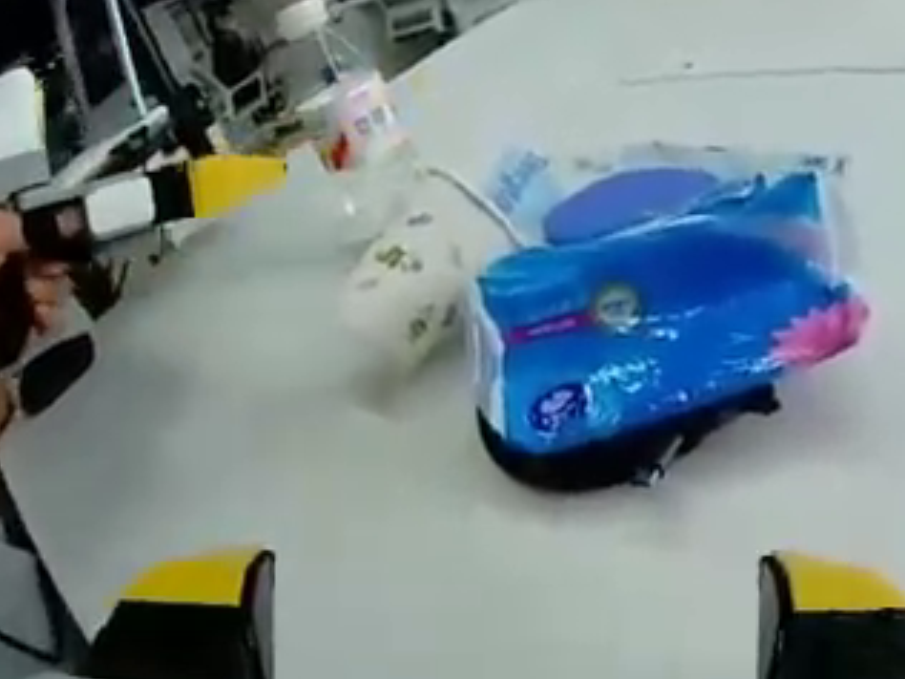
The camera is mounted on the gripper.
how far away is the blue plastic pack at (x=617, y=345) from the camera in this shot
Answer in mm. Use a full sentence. The picture puts the blue plastic pack at (x=617, y=345) at a depth of 207 millimeters.
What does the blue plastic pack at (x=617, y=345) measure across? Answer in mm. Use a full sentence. The real width of the blue plastic pack at (x=617, y=345) is roughly 77 millimeters.
